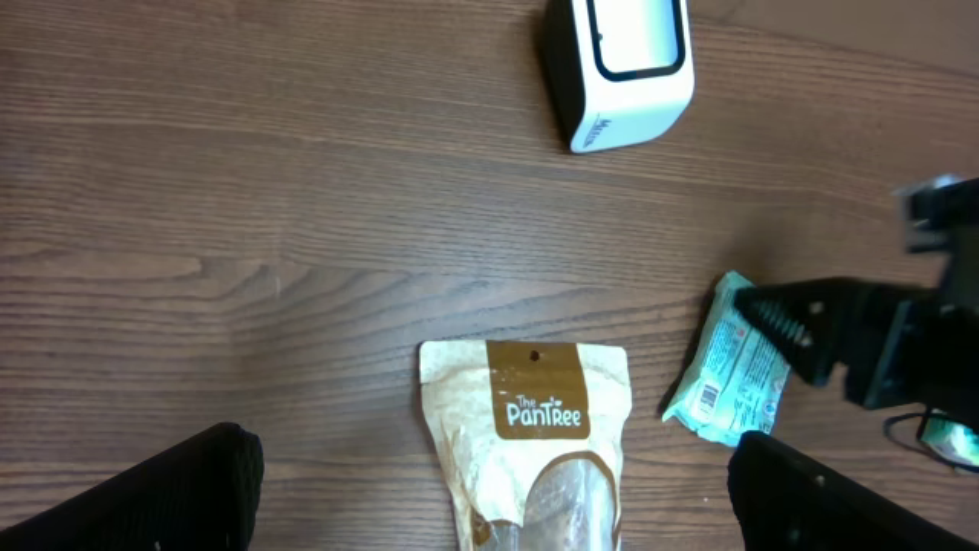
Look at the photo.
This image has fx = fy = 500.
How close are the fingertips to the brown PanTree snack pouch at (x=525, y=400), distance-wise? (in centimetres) Around 23 centimetres
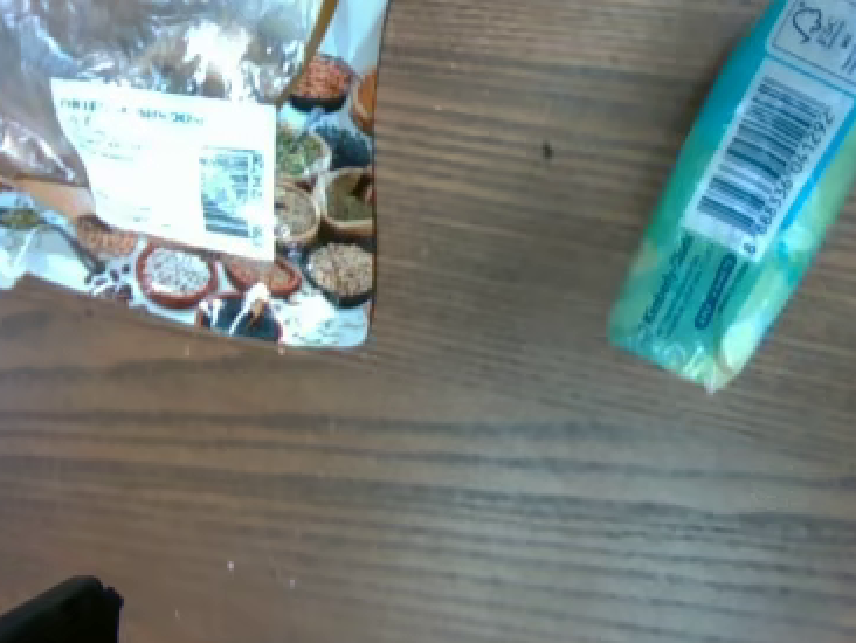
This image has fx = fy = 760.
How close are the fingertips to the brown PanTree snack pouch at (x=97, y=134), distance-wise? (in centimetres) Around 16 centimetres
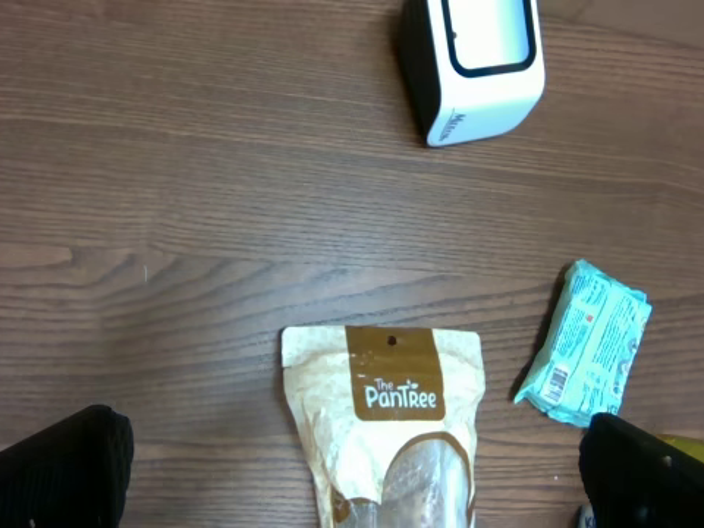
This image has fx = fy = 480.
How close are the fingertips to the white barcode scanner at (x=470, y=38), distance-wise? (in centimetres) Around 31 centimetres
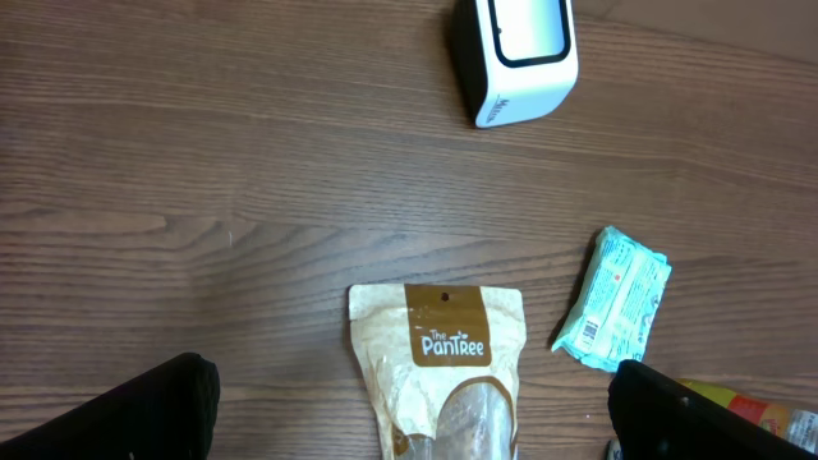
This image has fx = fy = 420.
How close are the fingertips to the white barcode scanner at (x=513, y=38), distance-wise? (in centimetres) Around 31 centimetres
